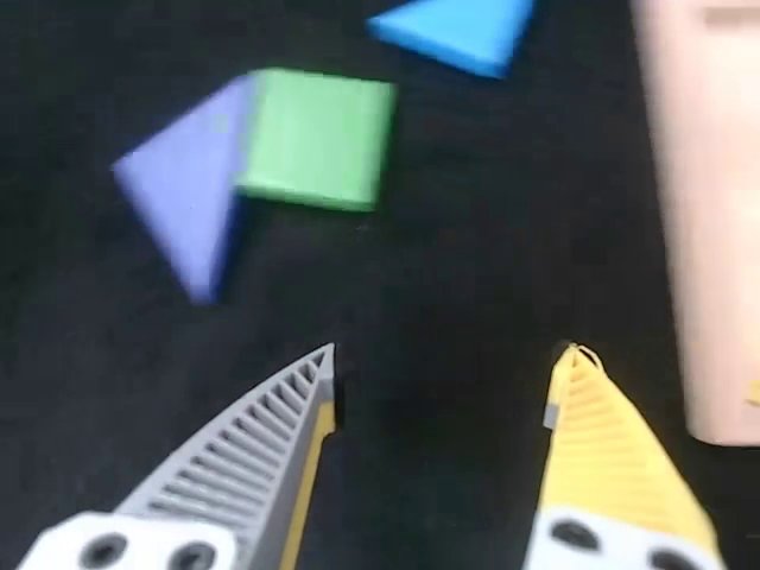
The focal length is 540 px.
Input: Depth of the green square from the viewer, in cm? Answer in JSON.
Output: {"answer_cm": 15.2}
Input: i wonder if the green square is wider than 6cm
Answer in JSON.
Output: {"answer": false}
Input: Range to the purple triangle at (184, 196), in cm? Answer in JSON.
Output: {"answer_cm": 15.7}
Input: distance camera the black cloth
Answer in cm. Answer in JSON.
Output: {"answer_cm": 15.5}
